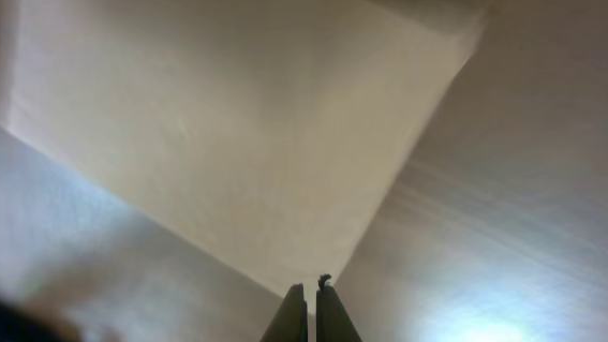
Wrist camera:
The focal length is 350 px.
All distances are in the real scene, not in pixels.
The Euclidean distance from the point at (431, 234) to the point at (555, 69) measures 13 centimeters.
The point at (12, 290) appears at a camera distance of 40 centimeters.
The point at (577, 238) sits 22 centimeters from the camera.
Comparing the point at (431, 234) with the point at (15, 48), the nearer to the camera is the point at (431, 234).
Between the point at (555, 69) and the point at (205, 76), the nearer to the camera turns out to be the point at (555, 69).
